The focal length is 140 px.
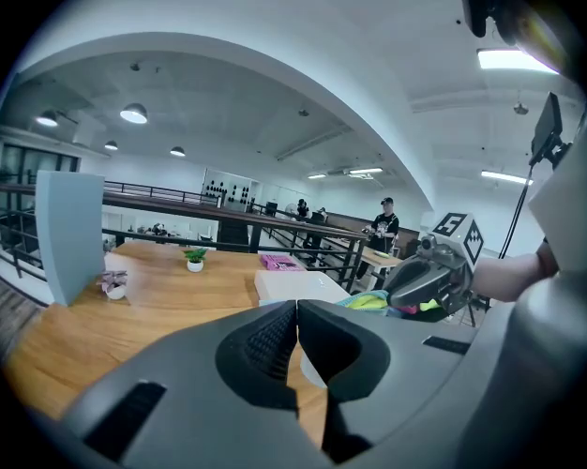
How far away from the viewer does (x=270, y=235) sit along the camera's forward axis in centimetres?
422.0

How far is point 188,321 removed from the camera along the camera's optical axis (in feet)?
0.929

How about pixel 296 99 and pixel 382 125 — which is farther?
pixel 296 99

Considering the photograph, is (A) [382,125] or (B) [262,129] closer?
(A) [382,125]

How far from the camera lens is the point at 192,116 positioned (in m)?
3.029

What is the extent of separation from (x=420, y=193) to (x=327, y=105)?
2.904 metres

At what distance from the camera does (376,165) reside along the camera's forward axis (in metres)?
4.044

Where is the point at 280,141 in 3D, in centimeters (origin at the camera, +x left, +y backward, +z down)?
(43.9, -433.8, -322.0)

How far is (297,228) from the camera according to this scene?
110.8cm

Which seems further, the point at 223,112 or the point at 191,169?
the point at 191,169

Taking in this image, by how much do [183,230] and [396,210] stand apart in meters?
7.755

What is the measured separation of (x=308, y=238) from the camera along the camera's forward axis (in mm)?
2898

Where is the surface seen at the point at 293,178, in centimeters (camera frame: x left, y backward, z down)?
(2.1, -599.9, -247.1)

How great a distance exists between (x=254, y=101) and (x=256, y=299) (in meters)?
3.964

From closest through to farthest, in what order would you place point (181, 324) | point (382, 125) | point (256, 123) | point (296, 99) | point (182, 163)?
1. point (181, 324)
2. point (382, 125)
3. point (296, 99)
4. point (256, 123)
5. point (182, 163)

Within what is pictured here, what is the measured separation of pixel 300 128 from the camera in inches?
132.97

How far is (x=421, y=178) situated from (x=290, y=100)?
3188 mm

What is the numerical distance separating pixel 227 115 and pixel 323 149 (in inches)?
126.72

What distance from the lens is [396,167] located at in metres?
1.824

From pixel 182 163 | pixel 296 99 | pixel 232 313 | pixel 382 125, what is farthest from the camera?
pixel 182 163

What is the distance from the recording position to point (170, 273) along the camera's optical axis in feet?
1.403

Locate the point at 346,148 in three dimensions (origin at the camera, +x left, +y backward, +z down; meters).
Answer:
(-1.667, -3.887, -2.699)

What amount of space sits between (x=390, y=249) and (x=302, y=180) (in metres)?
4.927
